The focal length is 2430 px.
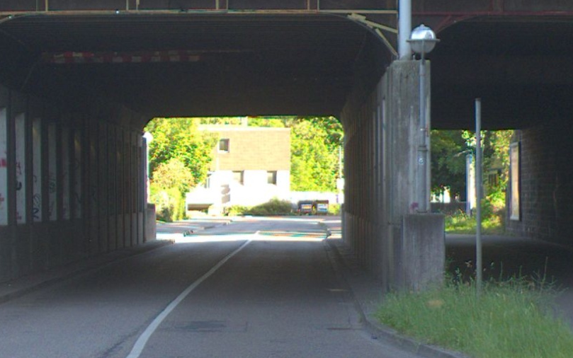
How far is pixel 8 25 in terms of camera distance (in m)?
41.8

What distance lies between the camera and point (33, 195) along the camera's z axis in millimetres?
47888

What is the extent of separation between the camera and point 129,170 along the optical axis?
71174mm

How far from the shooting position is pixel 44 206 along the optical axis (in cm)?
5062

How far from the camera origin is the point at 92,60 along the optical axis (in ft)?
167

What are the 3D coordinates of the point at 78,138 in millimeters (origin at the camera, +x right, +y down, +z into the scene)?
(-4883, -949, 57014)

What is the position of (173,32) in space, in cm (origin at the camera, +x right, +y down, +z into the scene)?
(-218, -280, 4675)

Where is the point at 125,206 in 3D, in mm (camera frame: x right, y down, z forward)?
(-4705, 788, 71006)

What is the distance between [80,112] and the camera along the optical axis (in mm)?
56974

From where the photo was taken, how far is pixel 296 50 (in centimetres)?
5248

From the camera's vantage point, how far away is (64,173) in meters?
53.9

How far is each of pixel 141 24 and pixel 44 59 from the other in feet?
17.2

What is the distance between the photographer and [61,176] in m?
53.8
